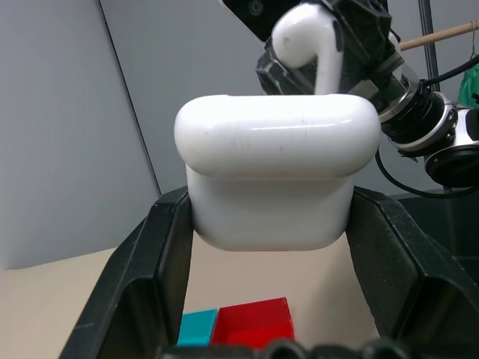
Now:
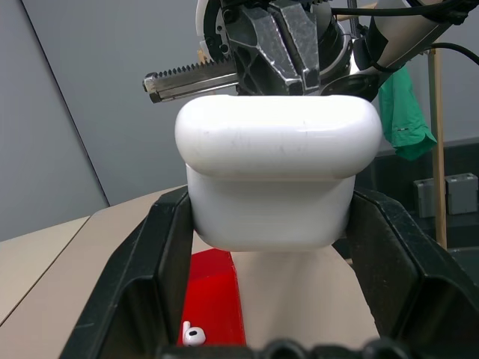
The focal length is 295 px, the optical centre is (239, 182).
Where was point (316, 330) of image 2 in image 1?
out of view
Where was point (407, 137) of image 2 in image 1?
out of view
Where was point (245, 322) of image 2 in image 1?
out of view
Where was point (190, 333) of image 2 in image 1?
out of view
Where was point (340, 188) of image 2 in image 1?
on the gripper
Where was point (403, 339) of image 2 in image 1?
on the gripper
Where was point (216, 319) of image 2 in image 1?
out of view
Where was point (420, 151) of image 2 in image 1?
out of view
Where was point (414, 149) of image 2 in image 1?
out of view
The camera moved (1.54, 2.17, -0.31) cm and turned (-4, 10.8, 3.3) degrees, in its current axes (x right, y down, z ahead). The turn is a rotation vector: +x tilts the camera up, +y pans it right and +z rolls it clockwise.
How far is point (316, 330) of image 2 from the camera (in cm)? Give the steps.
In image 1: out of view, so can't triangulate
Depth by eye ≈ 21.5 cm
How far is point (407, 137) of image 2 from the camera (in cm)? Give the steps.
In image 1: out of view, so can't triangulate
Depth by eye ≈ 78.1 cm
